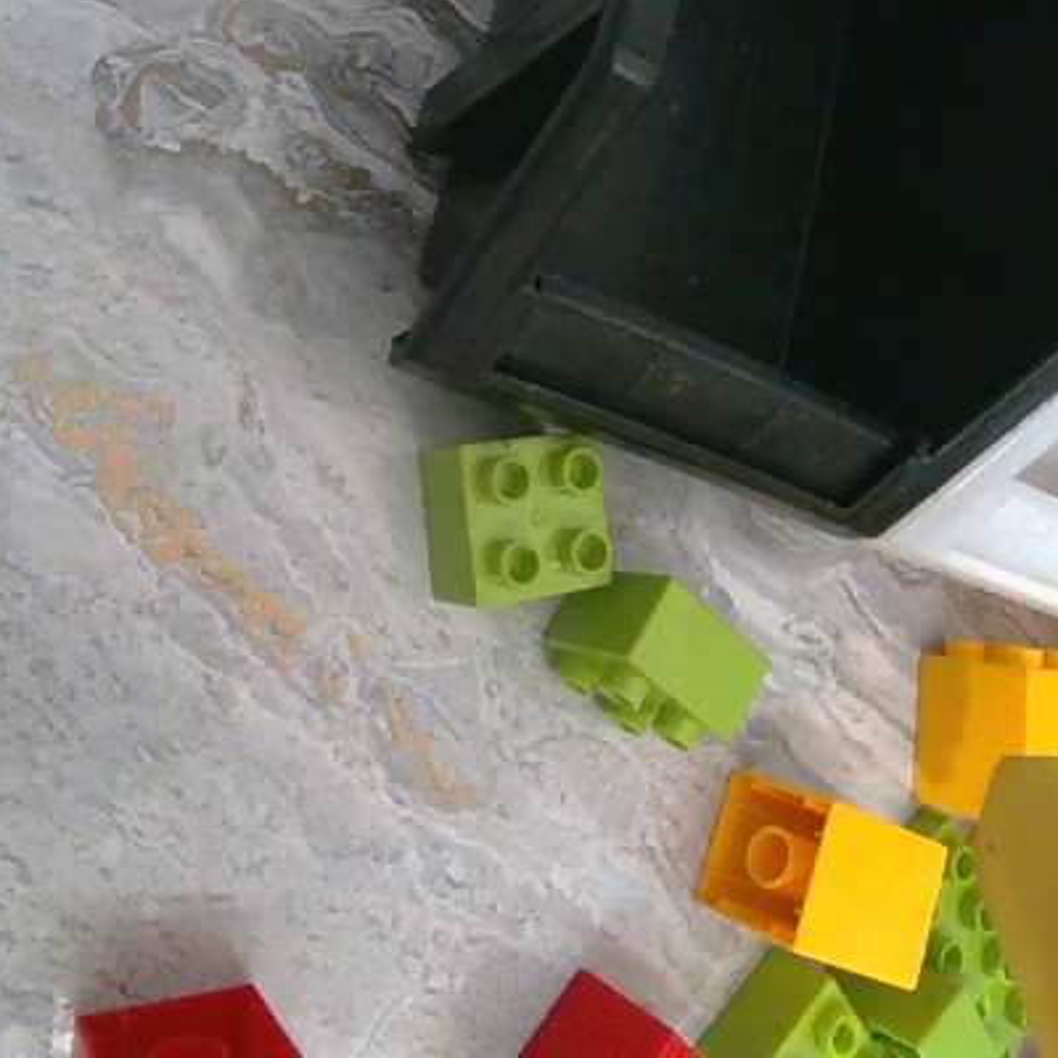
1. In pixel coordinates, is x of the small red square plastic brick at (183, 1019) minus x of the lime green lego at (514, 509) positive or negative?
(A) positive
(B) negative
B
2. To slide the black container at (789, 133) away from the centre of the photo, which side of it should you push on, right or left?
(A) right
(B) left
B
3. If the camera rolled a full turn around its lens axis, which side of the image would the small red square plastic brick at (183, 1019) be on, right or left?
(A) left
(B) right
A
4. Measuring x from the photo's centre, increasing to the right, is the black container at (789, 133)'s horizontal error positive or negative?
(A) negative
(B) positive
B
